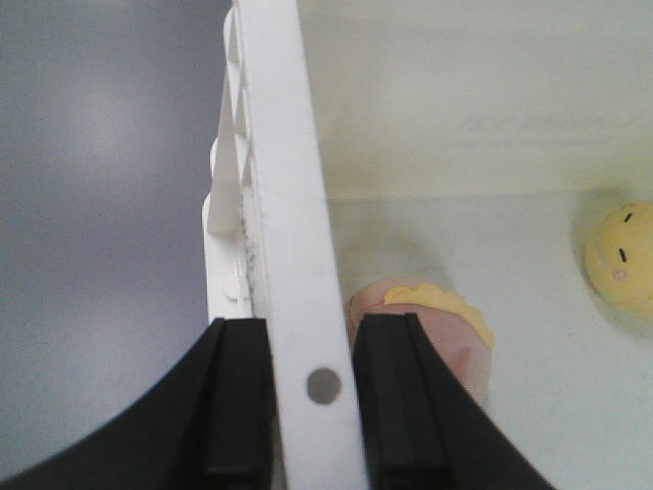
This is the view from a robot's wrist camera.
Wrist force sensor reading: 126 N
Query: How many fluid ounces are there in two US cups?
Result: 16 fluid ounces
Query: Which is closer to the camera if you compare the pink toy @ column 449, row 338 and point column 632, row 420? Tell me briefly.
Result: the pink toy @ column 449, row 338
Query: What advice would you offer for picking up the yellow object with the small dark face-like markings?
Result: Center the fingers over its rounded body and close them gently to avoid squashing it or letting it roll away.
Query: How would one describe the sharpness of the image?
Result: Somewhat soft and slightly blurry
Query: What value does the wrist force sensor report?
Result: 126 N
Query: I want to know how far point column 439, row 284 is from point column 354, row 298. Use mm. Tell me briefly.
Result: Just about 67mm.
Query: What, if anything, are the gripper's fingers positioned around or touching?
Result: The rim of a white container
